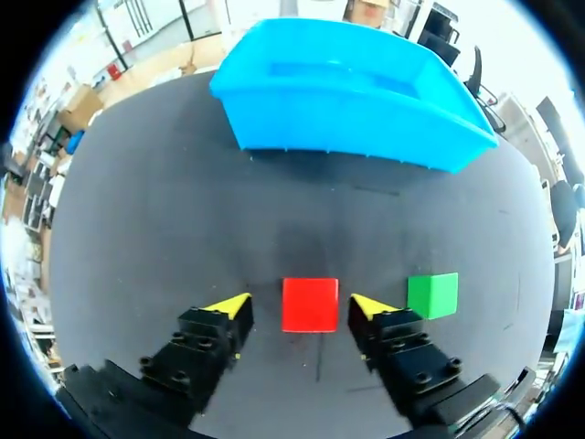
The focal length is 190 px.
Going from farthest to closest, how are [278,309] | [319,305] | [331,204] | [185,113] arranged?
[185,113]
[331,204]
[278,309]
[319,305]

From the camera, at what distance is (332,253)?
131 millimetres

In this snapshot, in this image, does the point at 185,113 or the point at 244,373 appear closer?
the point at 244,373

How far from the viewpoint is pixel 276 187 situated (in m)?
0.142

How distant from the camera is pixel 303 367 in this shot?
0.108m

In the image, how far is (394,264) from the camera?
0.131 meters

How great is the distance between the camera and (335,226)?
13.6 centimetres

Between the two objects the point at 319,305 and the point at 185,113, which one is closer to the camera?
the point at 319,305

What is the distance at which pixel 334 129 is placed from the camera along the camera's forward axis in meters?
0.123

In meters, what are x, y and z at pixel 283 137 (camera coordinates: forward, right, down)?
(0.135, -0.013, -0.065)

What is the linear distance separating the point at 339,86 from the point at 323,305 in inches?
4.68

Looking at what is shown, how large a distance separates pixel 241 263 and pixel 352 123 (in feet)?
0.401

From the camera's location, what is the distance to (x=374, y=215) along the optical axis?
13.9 centimetres

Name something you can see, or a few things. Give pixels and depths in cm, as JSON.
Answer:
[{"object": "blue plastic box", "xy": [347, 110], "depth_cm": 10.3}, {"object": "red cube", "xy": [311, 305], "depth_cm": 9.5}, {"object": "green cube", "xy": [432, 294], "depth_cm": 9.8}]

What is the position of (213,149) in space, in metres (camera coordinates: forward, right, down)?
(0.150, -0.077, -0.066)

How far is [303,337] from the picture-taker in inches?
4.52

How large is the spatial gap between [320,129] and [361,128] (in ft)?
0.096

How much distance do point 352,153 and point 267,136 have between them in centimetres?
7.1
